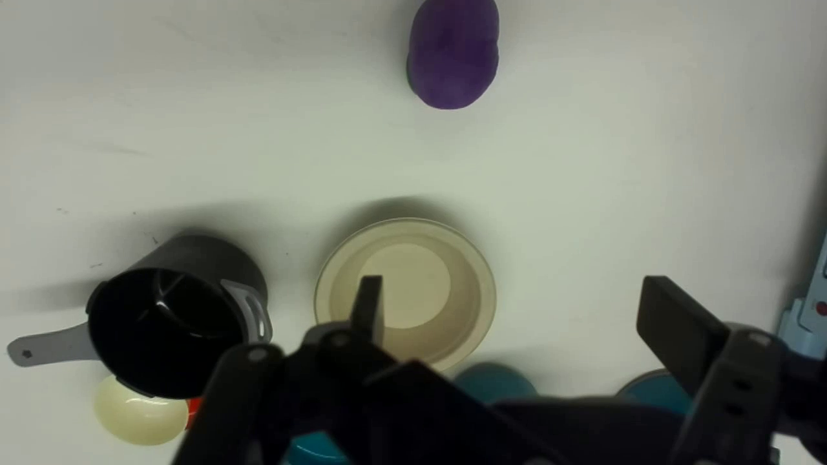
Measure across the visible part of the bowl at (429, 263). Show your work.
Real size: about 16.0 cm
Opposite edges: (334, 251), (490, 324)
Apparent size = sqrt((490 - 334)^2 + (324 - 251)^2) = 172 px
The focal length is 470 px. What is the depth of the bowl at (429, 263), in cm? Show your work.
Distance = focal length * real size / apparent size = 470 * 16.0 / 172 = 43.7 cm
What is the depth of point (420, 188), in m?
0.41
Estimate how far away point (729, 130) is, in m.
0.42
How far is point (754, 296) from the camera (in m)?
0.49
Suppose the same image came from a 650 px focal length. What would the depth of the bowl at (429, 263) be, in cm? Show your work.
Distance = focal length * real size / apparent size = 650 * 16.0 / 172 = 60.5 cm
